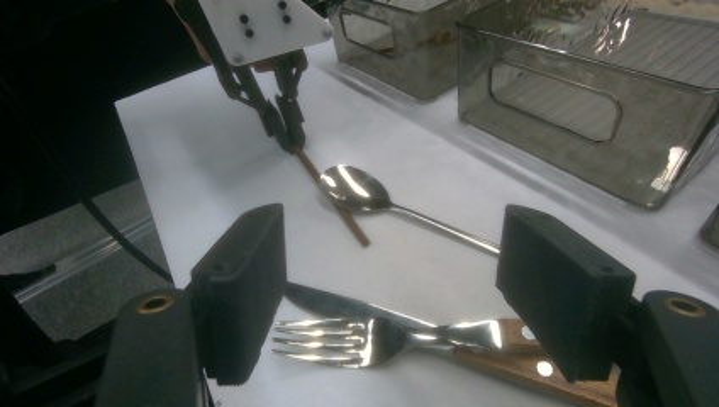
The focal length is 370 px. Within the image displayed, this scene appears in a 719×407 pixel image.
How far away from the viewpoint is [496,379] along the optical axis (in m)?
0.162

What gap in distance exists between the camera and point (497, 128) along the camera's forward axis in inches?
10.43

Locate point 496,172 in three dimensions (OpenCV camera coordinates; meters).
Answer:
(0.093, -0.021, 0.251)

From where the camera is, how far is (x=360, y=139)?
11.93 inches

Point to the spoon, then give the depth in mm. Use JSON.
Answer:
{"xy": [353, 187], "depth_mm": 250}

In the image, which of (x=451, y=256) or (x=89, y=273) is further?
(x=89, y=273)

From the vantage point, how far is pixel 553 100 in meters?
0.288

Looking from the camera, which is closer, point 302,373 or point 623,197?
point 302,373

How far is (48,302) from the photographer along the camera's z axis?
1093 mm

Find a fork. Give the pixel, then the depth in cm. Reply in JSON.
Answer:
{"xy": [356, 338], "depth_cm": 18.2}

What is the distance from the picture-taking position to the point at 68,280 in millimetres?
1143

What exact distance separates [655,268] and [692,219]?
0.043 m

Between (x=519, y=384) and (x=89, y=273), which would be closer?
(x=519, y=384)

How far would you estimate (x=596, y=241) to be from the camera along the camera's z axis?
201 millimetres

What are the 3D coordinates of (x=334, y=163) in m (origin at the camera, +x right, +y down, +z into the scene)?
(-0.019, -0.031, 0.286)

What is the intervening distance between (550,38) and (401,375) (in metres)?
0.311

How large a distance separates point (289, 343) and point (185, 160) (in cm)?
20.9

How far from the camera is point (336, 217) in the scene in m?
0.246

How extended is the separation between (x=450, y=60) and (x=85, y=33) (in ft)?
3.662
